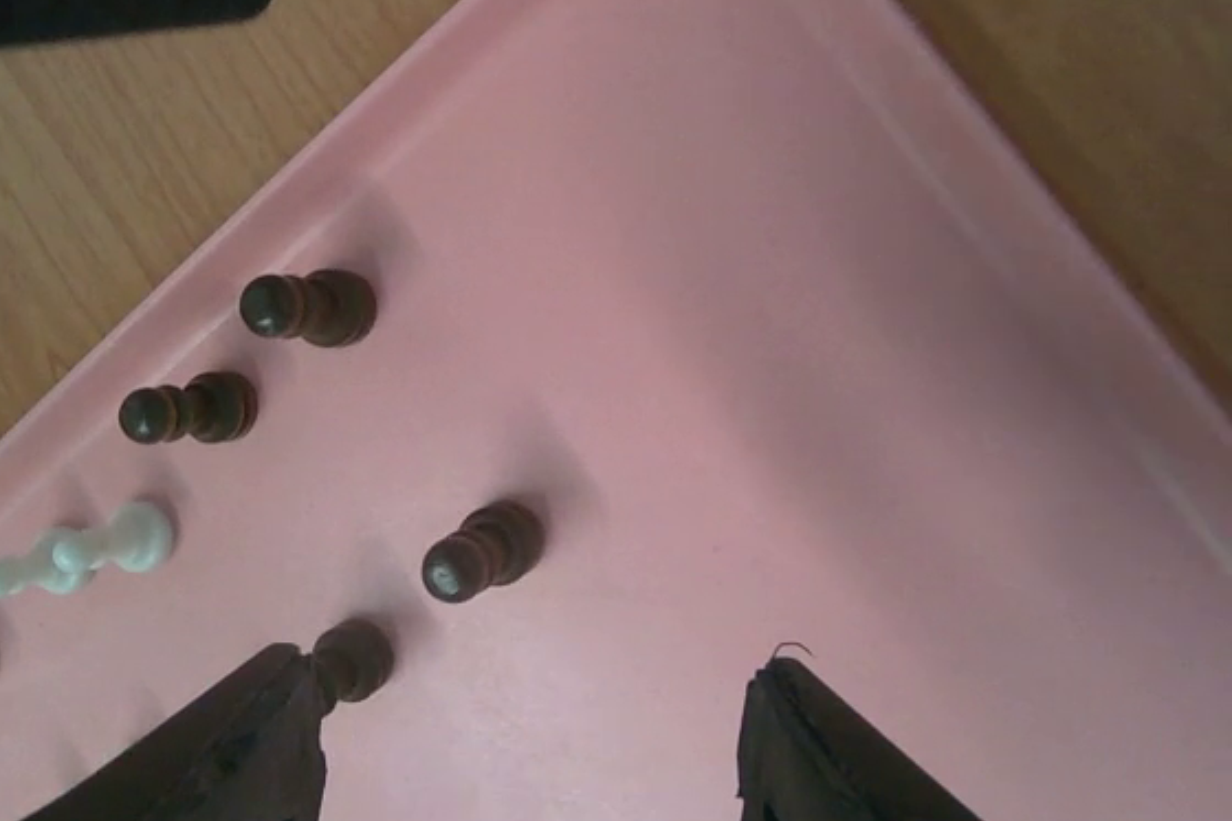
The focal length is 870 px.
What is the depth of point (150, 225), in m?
0.192
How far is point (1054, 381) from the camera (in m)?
0.131
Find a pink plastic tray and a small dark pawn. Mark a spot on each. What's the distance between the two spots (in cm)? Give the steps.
Pink plastic tray: pixel (735, 296), depth: about 14.7 cm
Small dark pawn: pixel (216, 408), depth: about 17.4 cm
Gap across the image: about 10.0 cm
Depth gap = 17.4 - 14.7 = 2.7 cm
Distance = sqrt(gap across the image^2 + depth gap^2) = sqrt(10.0^2 + 2.7^2) = 10.4 cm
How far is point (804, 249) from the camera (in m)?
0.143
